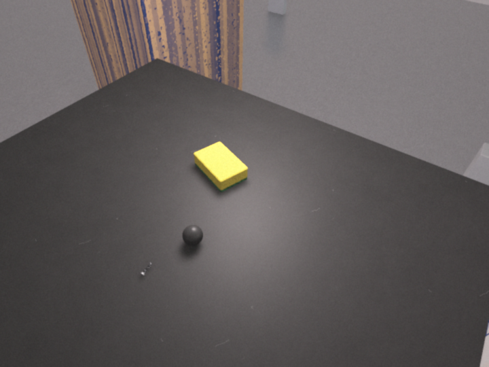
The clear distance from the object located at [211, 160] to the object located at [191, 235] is 116mm.
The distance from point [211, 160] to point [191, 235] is 205mm.
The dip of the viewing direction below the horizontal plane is 46°.
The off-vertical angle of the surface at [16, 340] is 90°.
